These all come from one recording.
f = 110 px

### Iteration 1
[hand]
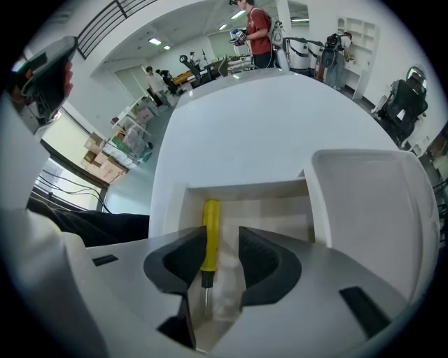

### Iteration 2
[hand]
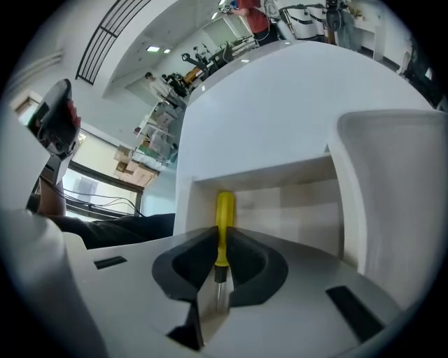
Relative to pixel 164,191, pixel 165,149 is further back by 234 millimeters.
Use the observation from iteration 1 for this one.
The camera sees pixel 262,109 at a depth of 231 millimeters.
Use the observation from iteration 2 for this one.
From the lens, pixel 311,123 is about 113 millimeters away.
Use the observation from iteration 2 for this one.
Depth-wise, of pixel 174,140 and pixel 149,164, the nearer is pixel 149,164.
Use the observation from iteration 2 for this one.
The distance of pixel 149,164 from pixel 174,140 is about 727 millimeters.
